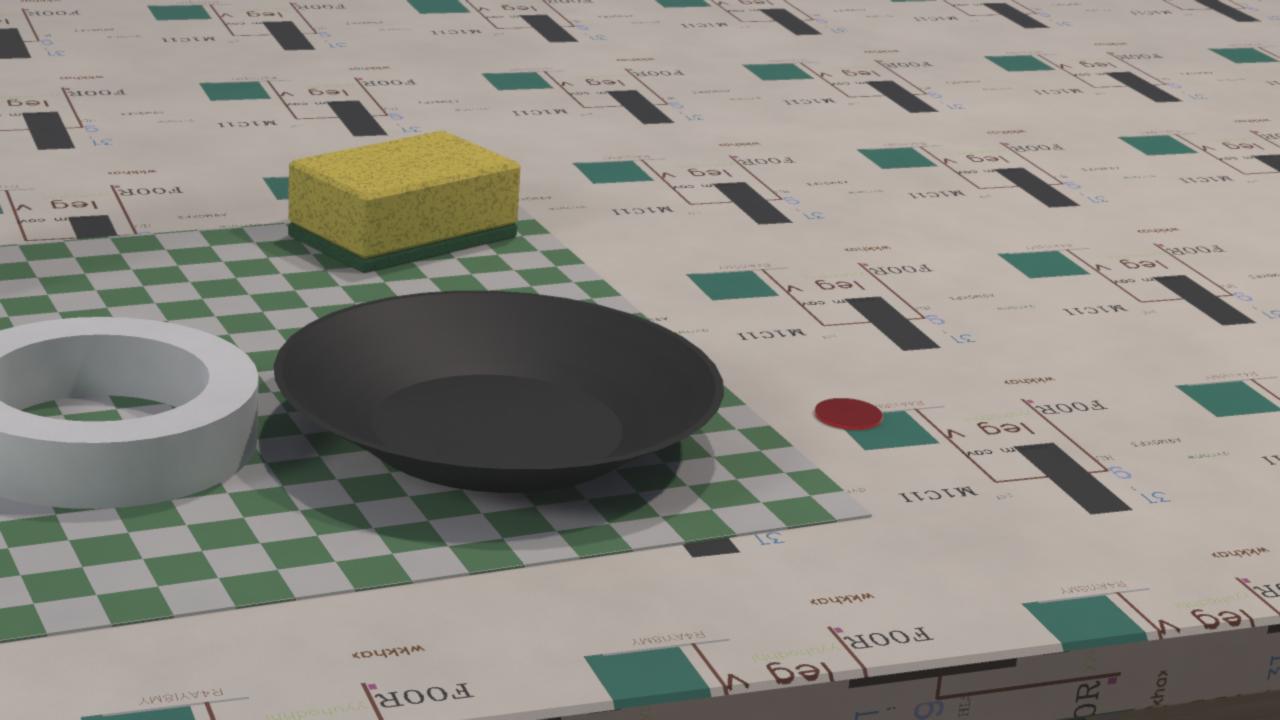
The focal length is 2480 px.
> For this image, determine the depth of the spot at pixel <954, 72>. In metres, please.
1.392m
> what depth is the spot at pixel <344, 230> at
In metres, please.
1.038m
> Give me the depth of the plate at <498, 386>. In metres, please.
0.927m
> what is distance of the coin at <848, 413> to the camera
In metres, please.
0.934m
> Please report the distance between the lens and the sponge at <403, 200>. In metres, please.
1.036m
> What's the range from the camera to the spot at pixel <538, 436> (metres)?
0.888m
